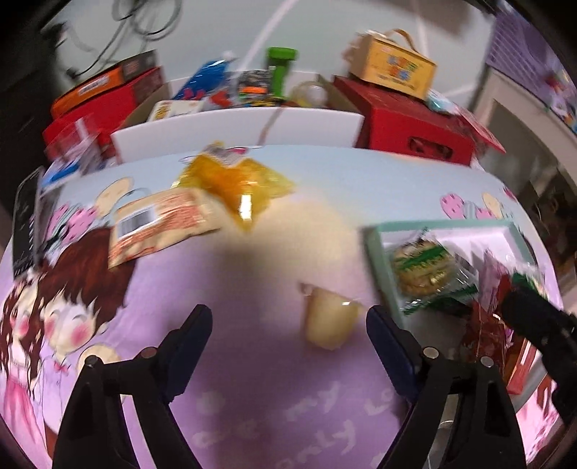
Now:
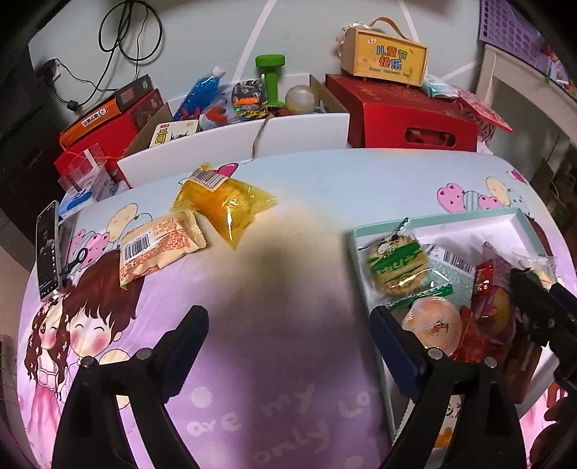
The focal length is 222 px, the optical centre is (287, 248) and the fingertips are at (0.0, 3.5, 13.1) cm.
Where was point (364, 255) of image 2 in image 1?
[389, 254]
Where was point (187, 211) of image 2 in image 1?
[195, 189]
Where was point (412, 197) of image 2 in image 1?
[418, 201]
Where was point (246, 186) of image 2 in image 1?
[266, 168]
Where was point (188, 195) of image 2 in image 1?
[199, 171]
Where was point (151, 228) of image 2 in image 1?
[154, 203]
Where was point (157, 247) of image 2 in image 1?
[159, 224]
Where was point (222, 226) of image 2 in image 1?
[235, 208]
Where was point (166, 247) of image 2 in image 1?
[170, 226]
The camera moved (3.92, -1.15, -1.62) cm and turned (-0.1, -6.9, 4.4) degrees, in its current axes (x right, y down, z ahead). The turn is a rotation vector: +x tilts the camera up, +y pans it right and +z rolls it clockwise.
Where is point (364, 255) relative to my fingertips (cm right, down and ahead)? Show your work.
Match in image 1: (389, 254)
Lens distortion: small
With the camera's turn undone = (389, 254) rotated by (0.1, 6.9, -4.4) degrees = (424, 245)
Disparity in x = 424 - 364 = 60 px
Pixels from centre = 424 - 287 = 137 px
Depth = (focal length * move right - pixels from centre * move ahead) / disparity = (222 * 3.92 - 137 * (-1.62)) / 60 = (870.24 - (-221.94)) / 60 = 1092.18 / 60 = 18.2 cm
Right of the camera ≈ 6.5 cm
Down from the camera ≈ 0.6 cm
From the fingertips = (right, down, depth) - fingertips = (6.5, 0.6, 18.2) - (0.0, 3.5, 13.1) = (6.5, -2.9, 5.1) cm
Would the fingertips close on that exact spot? no
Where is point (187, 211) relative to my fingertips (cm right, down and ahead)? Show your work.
Match in image 1: (195, 189)
Lens distortion: small
With the camera's turn undone = (195, 189) rotated by (0.1, 6.9, -4.4) degrees = (221, 197)
Disparity in x = 221 - 187 = 34 px
Pixels from centre = 221 - 287 = -66 px
Depth = (focal length * move right - pixels from centre * move ahead) / disparity = (222 * 3.92 - (-66) * (-1.62)) / 34 = (870.24 - 106.92) / 34 = 763.32 / 34 = 22.5 cm
Right of the camera ≈ -11.0 cm
Down from the camera ≈ -4.0 cm
From the fingertips = (right, down, depth) - fingertips = (-11.0, -4.0, 22.5) - (0.0, 3.5, 13.1) = (-11.0, -7.5, 9.4) cm
Would the fingertips close on that exact spot? no
